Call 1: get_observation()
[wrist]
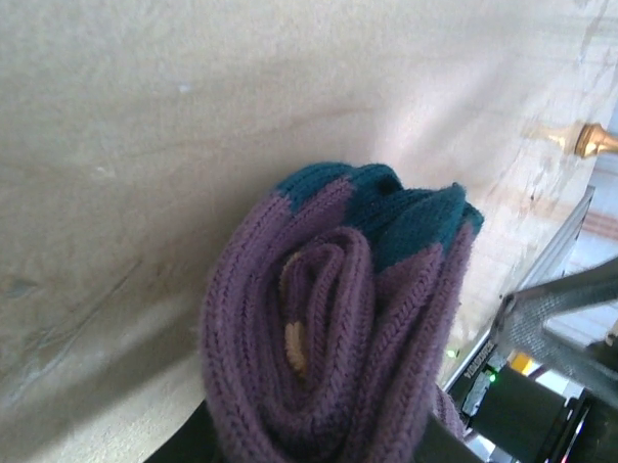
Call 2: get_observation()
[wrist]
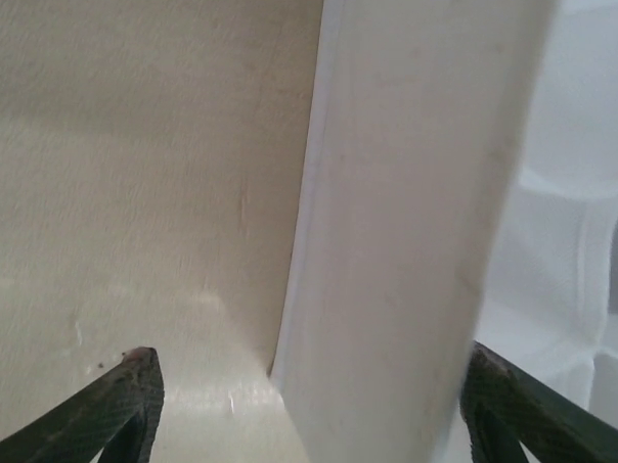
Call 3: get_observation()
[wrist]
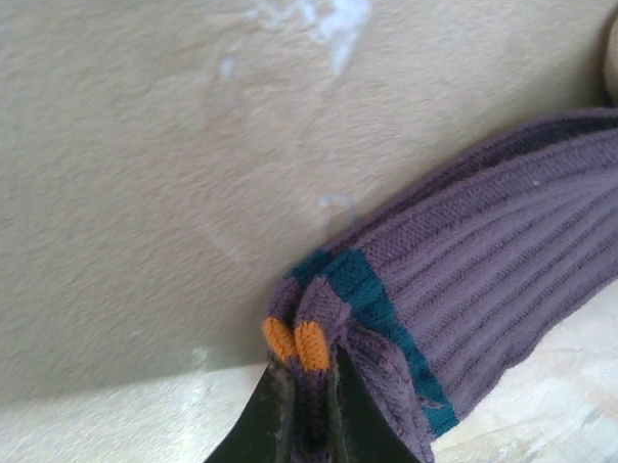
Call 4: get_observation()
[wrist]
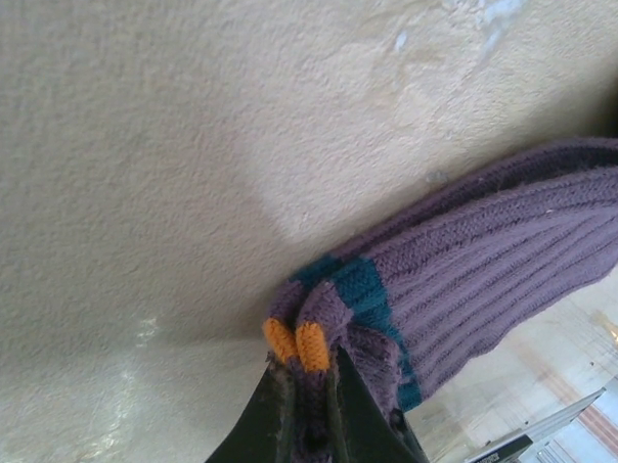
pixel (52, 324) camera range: 66 mm
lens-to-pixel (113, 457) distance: 98 mm
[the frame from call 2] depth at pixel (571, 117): 204 mm
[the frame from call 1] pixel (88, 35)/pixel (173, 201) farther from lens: pixel (173, 201)
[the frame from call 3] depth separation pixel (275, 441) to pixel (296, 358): 21 mm
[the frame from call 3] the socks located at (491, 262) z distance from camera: 116 mm
